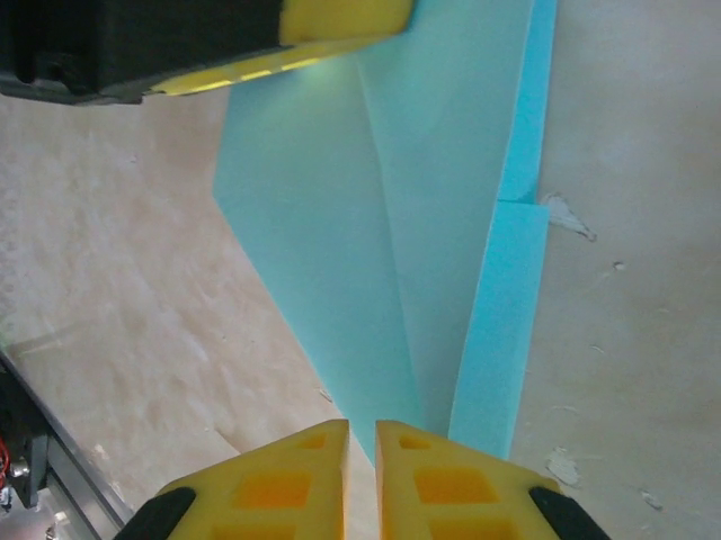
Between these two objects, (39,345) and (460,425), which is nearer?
(460,425)

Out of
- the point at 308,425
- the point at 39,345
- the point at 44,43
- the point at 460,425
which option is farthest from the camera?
the point at 39,345

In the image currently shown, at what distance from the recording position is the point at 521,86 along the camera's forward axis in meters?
0.095

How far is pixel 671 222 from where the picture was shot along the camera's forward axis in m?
0.081

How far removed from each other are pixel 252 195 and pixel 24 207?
0.747 feet

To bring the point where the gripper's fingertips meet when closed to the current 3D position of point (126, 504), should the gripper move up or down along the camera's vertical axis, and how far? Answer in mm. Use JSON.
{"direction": "down", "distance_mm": 85}

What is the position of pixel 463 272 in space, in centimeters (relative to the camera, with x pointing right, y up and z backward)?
(2.5, 0.0, -10.7)

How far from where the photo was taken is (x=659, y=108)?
8.0 cm

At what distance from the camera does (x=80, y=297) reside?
24.3 centimetres

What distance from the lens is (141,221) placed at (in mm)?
196

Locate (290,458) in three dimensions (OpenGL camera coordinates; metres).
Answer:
(-0.012, -0.030, -0.073)

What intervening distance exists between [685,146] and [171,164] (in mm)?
168

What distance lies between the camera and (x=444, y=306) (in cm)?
11.0

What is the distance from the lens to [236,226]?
15.6 cm

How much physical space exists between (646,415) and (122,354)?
0.718 ft

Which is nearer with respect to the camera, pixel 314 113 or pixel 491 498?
pixel 491 498

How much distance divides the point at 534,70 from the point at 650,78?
0.071 feet

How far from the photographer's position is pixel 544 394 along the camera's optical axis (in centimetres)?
9.7

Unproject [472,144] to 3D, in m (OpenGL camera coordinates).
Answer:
(0.026, 0.030, -0.102)

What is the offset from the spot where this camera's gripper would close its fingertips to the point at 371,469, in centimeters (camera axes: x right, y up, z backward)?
(0.2, -2.2, -3.6)

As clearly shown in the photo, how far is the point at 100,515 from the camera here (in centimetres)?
25.4

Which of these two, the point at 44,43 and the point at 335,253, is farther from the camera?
the point at 335,253

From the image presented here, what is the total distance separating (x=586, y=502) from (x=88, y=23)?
140mm

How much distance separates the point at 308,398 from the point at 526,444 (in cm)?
6.9

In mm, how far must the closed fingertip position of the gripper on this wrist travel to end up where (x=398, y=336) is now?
33

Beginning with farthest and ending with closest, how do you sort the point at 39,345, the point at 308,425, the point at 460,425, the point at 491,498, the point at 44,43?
the point at 39,345, the point at 308,425, the point at 460,425, the point at 44,43, the point at 491,498

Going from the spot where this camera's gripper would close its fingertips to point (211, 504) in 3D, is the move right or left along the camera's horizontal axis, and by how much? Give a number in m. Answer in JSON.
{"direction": "left", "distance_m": 0.021}
